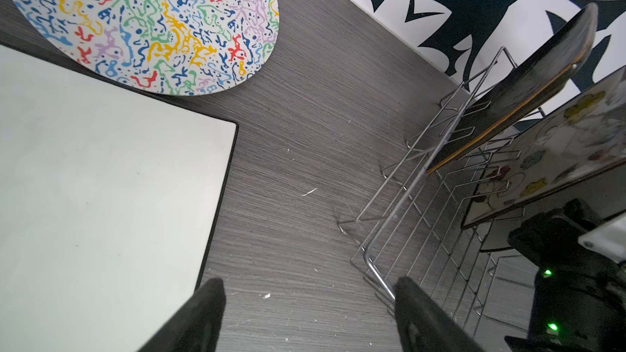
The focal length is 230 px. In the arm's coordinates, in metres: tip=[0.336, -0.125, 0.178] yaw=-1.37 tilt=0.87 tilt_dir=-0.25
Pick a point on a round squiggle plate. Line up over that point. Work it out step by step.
Round squiggle plate: at (148, 25)
Spot straight below the gripper: (231, 260)
Error right in the picture ≈ -0.104 m
Error up in the picture ≈ 0.218 m
Picture right, in the arm's axes = (cos(yaw), sin(yaw)) = (cos(-1.37), sin(-1.37)) = (0.199, -0.980)
Picture up, in the arm's axes = (-sin(yaw), cos(yaw)) = (0.980, 0.199)
Move = error right × picture right + error up × picture up = -0.104 × (0.199, -0.980) + 0.218 × (0.980, 0.199) = (0.193, 0.145) m
Goal = tip + move = (0.336, -0.125) + (0.193, 0.145) = (0.529, 0.020) m
Length of the move = √(0.193² + 0.145²) = 0.241 m
Already lined up (within 0.02 m)? 0.241 ≥ 0.02, so no
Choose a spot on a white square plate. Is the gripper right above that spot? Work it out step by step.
White square plate: at (93, 196)
Spot straight below the gripper: (231, 260)
Error right in the picture ≈ -0.117 m
Error up in the picture ≈ 0.053 m
Picture right, in the arm's axes = (cos(yaw), sin(yaw)) = (cos(-1.37), sin(-1.37)) = (0.199, -0.980)
Picture up, in the arm's axes = (-sin(yaw), cos(yaw)) = (0.980, 0.199)
Move = error right × picture right + error up × picture up = -0.117 × (0.199, -0.980) + 0.053 × (0.980, 0.199) = (0.029, 0.125) m
Goal = tip + move = (0.336, -0.125) + (0.029, 0.125) = (0.365, 0.000) m
Length of the move = √(0.029² + 0.125²) = 0.128 m
Lined up (within 0.02 m)? 0.128 ≥ 0.02, so no
